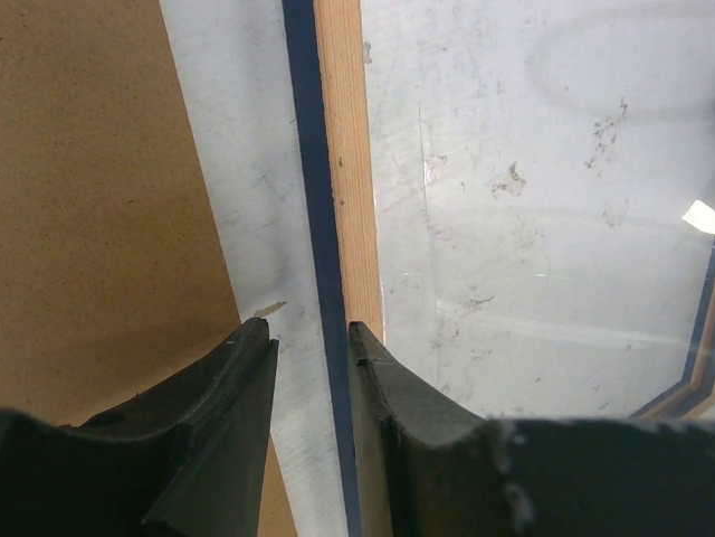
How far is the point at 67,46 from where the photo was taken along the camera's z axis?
11.4 cm

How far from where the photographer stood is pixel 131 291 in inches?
5.53

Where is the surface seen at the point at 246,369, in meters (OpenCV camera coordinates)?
(-0.024, 0.022, 0.103)

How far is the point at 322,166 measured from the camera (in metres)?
0.17

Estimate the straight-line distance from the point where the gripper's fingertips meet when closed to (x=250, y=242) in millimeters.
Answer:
37

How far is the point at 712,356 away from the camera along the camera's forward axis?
43.2 centimetres

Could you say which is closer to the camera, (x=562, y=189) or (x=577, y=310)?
(x=562, y=189)

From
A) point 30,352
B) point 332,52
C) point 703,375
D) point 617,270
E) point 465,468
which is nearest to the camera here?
point 465,468

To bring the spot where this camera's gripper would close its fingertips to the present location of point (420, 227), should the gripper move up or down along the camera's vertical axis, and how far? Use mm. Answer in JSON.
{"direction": "up", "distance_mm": 35}

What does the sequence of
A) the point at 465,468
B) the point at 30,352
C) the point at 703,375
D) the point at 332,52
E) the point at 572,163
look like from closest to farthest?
the point at 465,468, the point at 30,352, the point at 332,52, the point at 572,163, the point at 703,375

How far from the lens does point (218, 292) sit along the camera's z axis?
15.7cm

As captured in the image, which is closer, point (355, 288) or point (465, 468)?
point (465, 468)

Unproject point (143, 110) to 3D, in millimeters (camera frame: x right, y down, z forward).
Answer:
(-59, -43, 128)

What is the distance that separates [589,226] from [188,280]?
215 mm

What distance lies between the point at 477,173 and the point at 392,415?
15.5 cm

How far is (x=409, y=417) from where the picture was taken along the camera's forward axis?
7.5 cm

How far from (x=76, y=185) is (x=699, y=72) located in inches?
12.57

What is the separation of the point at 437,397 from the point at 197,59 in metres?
0.11

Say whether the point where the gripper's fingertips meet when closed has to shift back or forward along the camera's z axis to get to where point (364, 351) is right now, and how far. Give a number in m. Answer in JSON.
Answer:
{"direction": "back", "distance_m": 0.037}

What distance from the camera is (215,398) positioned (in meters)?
0.08

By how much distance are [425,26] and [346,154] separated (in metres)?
0.05

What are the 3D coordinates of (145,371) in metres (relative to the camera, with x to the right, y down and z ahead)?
(-0.068, 0.033, 0.150)

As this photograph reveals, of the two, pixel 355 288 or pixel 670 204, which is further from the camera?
pixel 670 204

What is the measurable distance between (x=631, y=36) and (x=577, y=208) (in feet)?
0.27

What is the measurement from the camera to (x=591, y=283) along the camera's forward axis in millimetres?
287

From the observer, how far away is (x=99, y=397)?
0.474 ft

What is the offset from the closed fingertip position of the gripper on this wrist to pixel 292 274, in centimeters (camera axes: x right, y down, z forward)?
(-0.8, -1.7, 2.5)
